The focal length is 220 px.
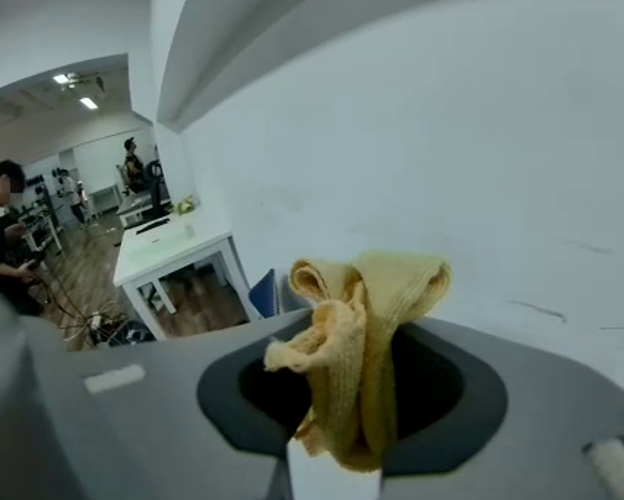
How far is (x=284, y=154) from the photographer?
1.506 feet

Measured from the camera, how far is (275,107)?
414 mm

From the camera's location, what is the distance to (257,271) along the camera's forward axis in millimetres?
1033

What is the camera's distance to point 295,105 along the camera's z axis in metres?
0.361

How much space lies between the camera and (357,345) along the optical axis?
0.290 feet

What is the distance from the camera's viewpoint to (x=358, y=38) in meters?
0.203

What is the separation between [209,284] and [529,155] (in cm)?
234.9

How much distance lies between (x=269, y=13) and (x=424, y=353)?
573 millimetres

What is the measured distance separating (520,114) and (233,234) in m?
1.199

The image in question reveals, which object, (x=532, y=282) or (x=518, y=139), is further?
(x=532, y=282)

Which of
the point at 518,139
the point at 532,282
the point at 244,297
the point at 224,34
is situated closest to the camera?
the point at 518,139

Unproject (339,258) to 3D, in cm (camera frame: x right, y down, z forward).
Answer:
(5.6, 1.7, 45.7)

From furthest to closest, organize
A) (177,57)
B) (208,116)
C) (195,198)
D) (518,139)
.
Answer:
(195,198) > (208,116) > (177,57) > (518,139)

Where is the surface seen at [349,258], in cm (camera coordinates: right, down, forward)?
(7.3, 1.7, 42.7)

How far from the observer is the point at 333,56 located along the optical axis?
0.247m

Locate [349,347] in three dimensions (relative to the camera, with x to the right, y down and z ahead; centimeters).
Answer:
(1.4, 3.9, 8.7)

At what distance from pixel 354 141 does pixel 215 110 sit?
2.316ft

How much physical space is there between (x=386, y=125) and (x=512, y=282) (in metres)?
0.255

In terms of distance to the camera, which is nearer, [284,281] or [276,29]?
[276,29]

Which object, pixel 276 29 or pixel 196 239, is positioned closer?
pixel 276 29

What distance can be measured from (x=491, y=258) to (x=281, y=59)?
48.9 cm

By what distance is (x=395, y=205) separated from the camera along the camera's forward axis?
289 mm

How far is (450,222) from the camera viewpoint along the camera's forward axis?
0.232 metres
